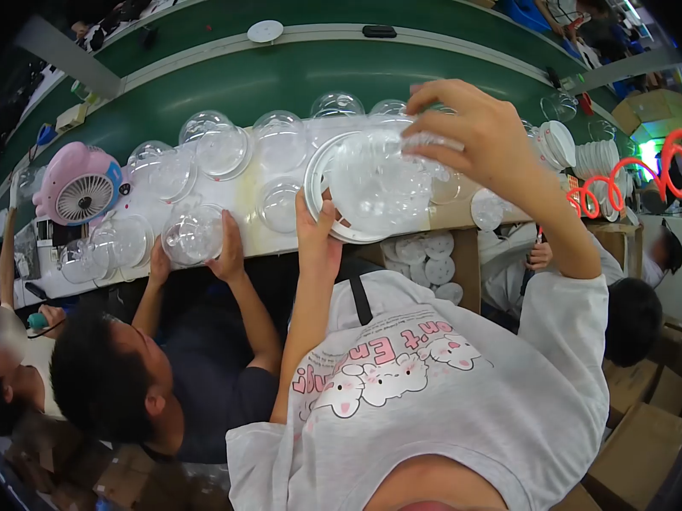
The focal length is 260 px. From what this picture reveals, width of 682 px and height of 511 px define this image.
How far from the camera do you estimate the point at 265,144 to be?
0.591 meters

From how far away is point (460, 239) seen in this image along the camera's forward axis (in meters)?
0.928

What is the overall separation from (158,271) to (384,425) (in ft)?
1.911

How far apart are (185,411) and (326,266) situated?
0.409 metres

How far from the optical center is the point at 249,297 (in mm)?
613

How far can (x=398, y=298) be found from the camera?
506 mm

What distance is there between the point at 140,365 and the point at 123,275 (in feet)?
1.421

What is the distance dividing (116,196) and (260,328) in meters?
0.548

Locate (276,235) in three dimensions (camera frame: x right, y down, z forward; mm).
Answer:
(-155, -49, 617)

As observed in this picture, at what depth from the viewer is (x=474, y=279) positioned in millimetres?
887

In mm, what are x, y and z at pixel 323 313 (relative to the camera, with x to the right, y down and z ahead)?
(-25, 84, 374)

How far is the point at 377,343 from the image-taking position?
33.1cm

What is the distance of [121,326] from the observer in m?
0.276

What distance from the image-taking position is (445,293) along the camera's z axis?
37.18 inches

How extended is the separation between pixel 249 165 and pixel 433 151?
0.532m

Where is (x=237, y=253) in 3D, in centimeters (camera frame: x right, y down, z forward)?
(-23.8, -0.7, 57.6)

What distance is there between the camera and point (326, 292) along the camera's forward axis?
1.180ft
